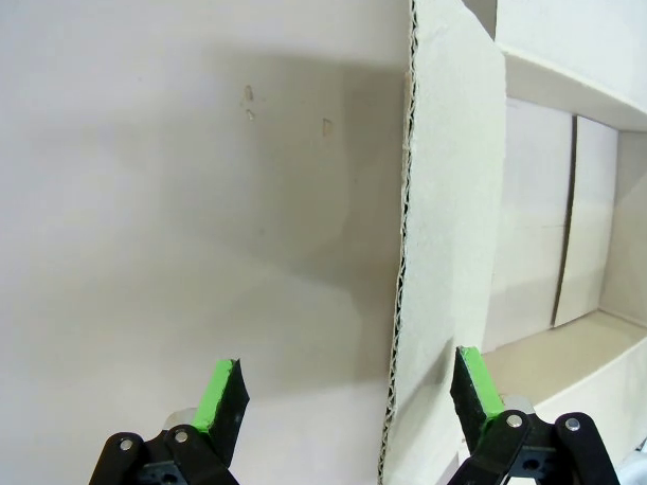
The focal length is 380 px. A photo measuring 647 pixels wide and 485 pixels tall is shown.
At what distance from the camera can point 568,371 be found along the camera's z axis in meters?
0.306

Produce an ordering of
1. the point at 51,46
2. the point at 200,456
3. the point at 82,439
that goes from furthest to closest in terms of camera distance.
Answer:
the point at 82,439 → the point at 51,46 → the point at 200,456

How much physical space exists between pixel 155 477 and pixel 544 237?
1.298 feet

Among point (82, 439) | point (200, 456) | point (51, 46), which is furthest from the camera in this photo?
point (82, 439)

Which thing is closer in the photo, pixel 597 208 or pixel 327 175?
pixel 327 175

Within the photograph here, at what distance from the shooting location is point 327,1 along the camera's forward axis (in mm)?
241

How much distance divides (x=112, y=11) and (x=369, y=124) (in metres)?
0.199

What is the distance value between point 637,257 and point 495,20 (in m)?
0.392

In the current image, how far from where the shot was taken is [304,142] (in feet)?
0.843

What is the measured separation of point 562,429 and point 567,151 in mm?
358

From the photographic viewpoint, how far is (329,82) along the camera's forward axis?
10.02 inches

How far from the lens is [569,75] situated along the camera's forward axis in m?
0.206

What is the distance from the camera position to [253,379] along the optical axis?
0.278 meters

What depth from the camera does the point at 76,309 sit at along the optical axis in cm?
22.0

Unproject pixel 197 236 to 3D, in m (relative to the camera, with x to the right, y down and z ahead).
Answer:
(-0.083, -0.004, 0.243)

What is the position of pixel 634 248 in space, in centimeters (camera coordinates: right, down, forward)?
(39.9, 0.2, 37.7)

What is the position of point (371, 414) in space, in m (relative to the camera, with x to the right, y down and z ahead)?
(0.044, 0.159, 0.328)

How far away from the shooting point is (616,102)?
9.71 inches

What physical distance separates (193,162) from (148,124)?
39mm

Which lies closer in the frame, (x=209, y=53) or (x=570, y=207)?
(x=209, y=53)

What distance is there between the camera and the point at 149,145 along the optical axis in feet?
0.724

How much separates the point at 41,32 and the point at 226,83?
0.138 m

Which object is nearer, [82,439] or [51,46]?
[51,46]
